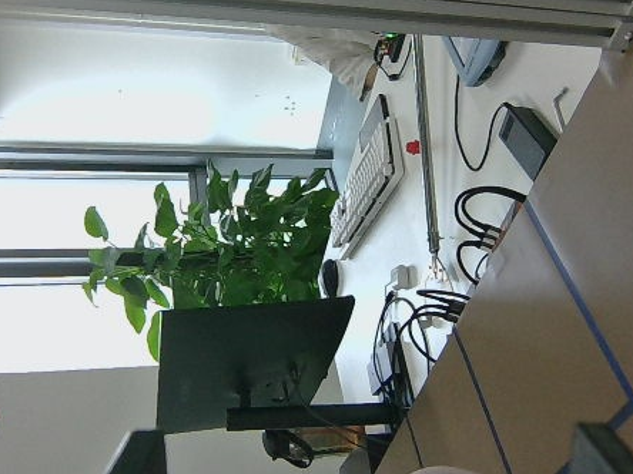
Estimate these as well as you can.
1. Which is farther away in this picture, the surface at (476,423) or the surface at (392,303)? Format: JSON
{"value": "surface at (392,303)"}
2. What depth would a depth sensor at the camera report for the surface at (42,471)? Report lengths in mm. Format: JSON
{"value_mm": 2494}
3. Looking at this photo, what's the depth of the surface at (248,349)? Report lengths in mm. Format: JSON
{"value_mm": 1146}
4. How far is the surface at (392,303) located from the surface at (248,349)? Report lengths in mm. Format: JSON
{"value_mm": 312}
5. What's the distance to the surface at (431,33) from the camera position? Report lengths in mm. Format: JSON
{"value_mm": 499}
